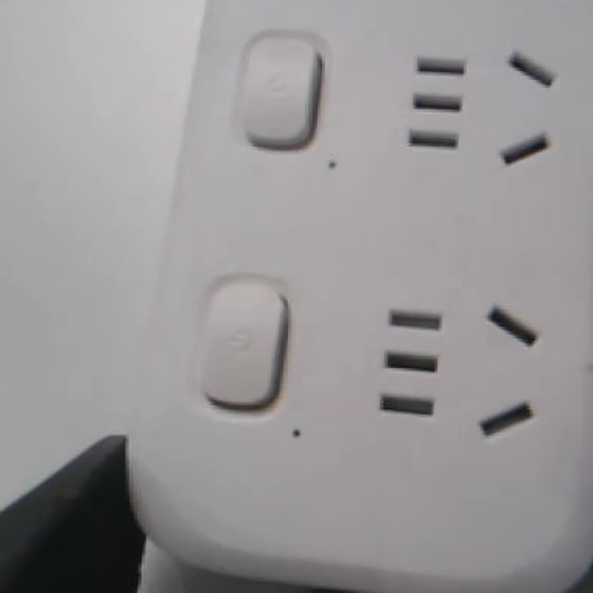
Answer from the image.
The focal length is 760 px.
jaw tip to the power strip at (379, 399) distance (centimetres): 2.3
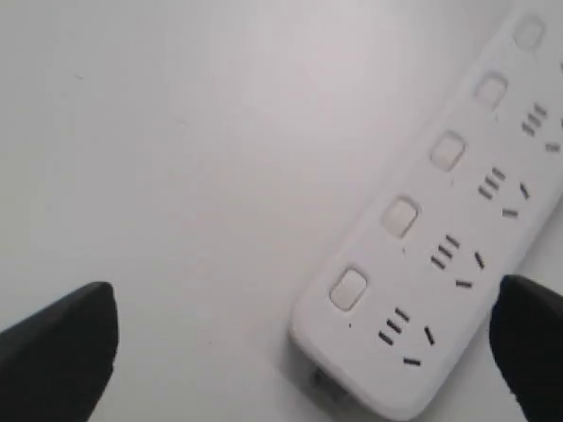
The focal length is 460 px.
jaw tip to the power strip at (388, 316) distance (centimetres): 9.7
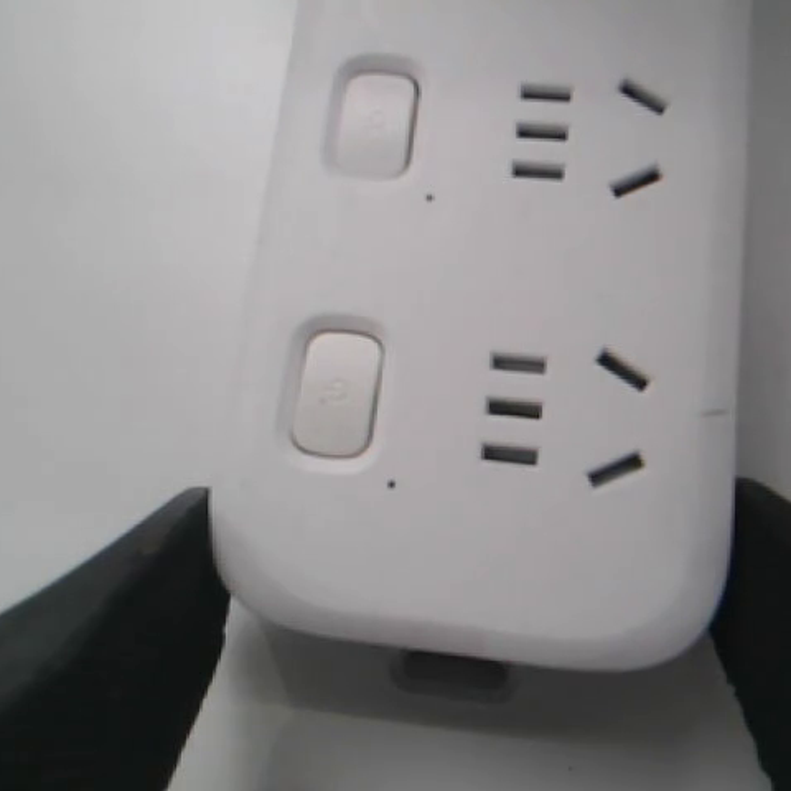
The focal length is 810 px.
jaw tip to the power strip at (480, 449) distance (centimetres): 2.2
